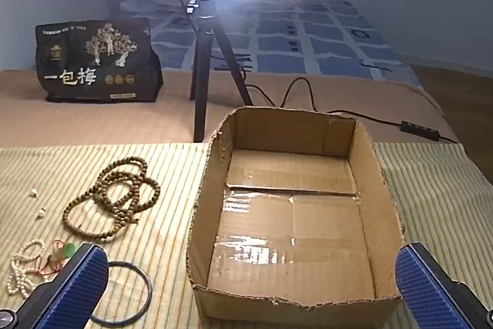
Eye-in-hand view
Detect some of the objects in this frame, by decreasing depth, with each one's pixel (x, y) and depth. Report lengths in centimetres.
- black snack bag: [111, 60]; 53.6 cm
- brown bead necklace: [132, 171]; 42.0 cm
- cardboard box: [295, 221]; 35.4 cm

